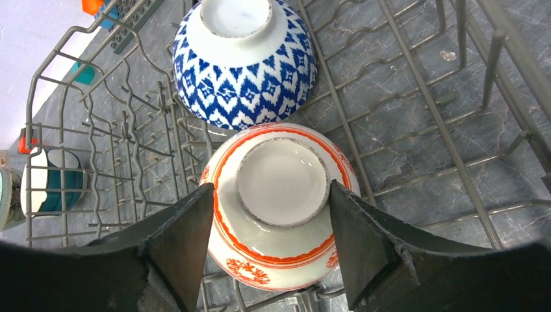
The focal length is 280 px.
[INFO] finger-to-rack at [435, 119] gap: 114 mm
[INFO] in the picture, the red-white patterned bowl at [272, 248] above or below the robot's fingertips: below
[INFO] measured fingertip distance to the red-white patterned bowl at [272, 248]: 31 mm
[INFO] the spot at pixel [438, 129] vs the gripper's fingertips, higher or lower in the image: higher
